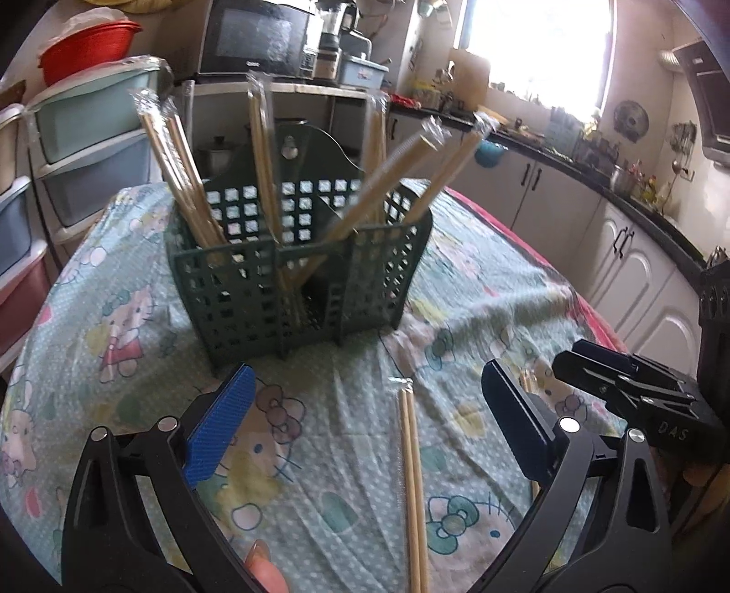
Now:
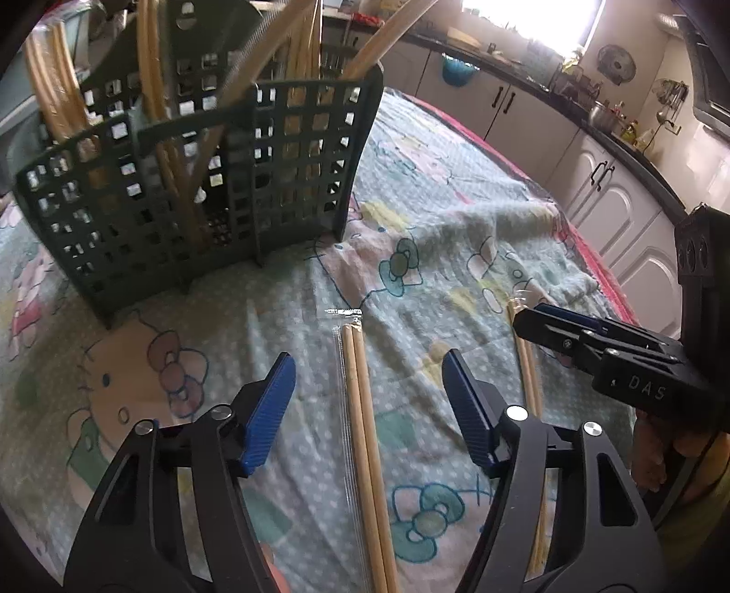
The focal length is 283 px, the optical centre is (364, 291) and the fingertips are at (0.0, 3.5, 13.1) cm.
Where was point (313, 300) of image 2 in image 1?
[379, 371]
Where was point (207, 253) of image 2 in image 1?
[303, 333]
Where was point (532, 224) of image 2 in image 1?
[546, 308]
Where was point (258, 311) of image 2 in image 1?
[341, 377]
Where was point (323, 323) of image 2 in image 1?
[386, 387]
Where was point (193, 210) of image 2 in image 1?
[296, 302]
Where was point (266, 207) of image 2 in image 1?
[351, 305]
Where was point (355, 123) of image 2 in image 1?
[413, 251]
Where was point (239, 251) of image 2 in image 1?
[326, 334]
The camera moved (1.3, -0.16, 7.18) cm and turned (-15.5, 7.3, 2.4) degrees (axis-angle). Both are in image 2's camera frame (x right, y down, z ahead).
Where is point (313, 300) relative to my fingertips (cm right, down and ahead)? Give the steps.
Same point in image 1: (379, 371)
Lens distortion: too large to triangulate
Estimated depth ≈ 15.2 cm
Right of the camera = (x - centre x) * depth / focal length = (313 - 364) * 15.2 / 283 = -2.7 cm
Down from the camera = (y - centre y) * depth / focal length = (300 - 291) * 15.2 / 283 = 0.5 cm
Offset = (right, down, depth) - fingertips = (-2.7, 0.5, 15.2) - (0.0, 3.5, 13.1) = (-2.7, -3.0, 2.1) cm
Is that point where the fingertips would close? no
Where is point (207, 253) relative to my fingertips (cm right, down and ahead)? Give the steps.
Same point in image 1: (303, 333)
Lens distortion: too large to triangulate
Estimated depth ≈ 13.8 cm
Right of the camera ≈ -8.6 cm
Down from the camera ≈ -2.1 cm
Offset = (right, down, depth) - fingertips = (-8.6, -2.1, 13.8) - (0.0, 3.5, 13.1) = (-8.6, -5.6, 0.7) cm
Is that point where the fingertips would close? no
